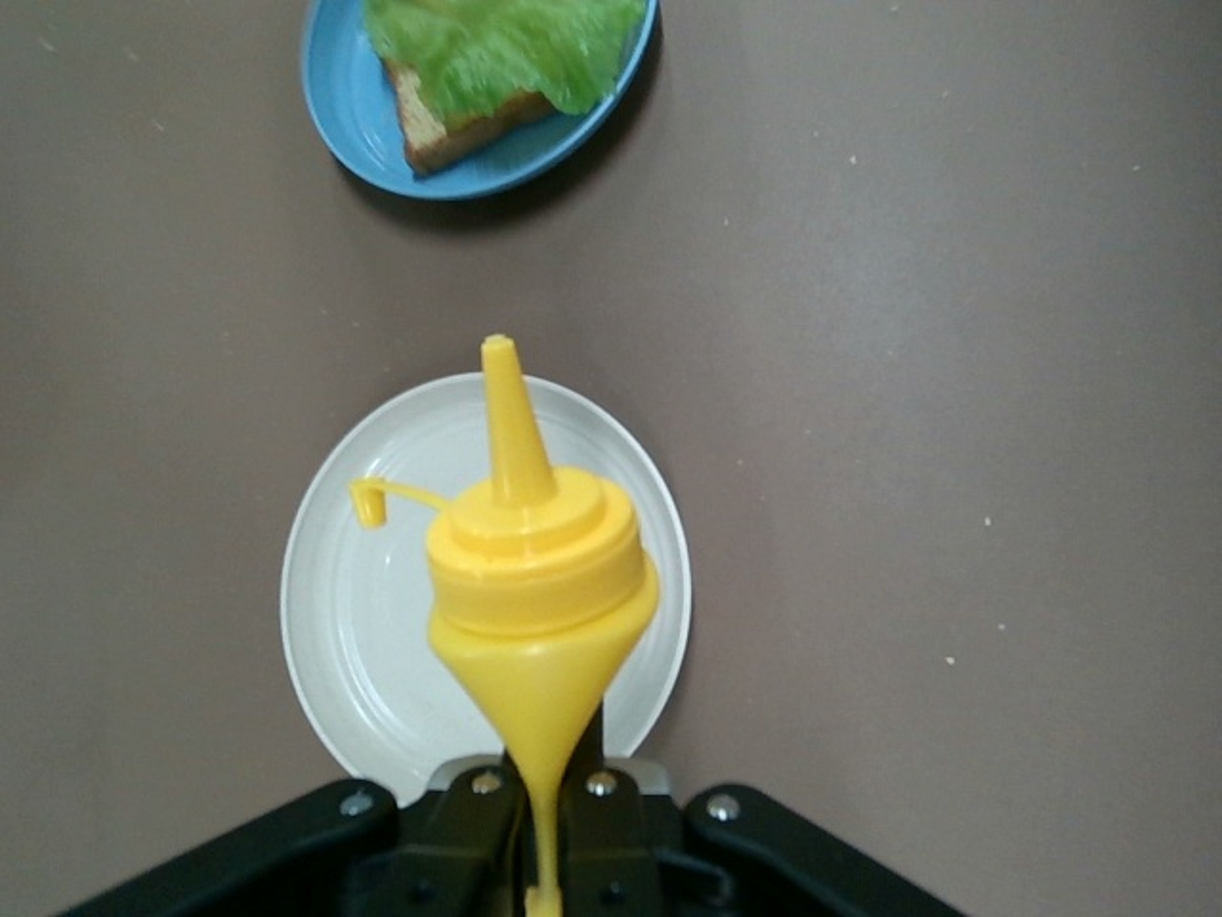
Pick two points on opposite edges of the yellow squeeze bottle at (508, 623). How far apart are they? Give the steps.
True span ≈ 3.4 cm
Endpoints: (435, 601), (625, 658)
Span in pixels = √((625 − 435)² + (658 − 601)²) = 198 px
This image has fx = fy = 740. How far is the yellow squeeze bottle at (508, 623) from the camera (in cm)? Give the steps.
Depth = focal length × true span / span in pixels = 740 × 3.4 / 198 = 12.7 cm
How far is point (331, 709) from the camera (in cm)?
34.0
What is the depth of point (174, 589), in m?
0.401
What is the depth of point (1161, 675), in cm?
27.3
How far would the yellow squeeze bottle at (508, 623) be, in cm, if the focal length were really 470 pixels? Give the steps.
Depth = focal length × true span / span in pixels = 470 × 3.4 / 198 = 8.1 cm
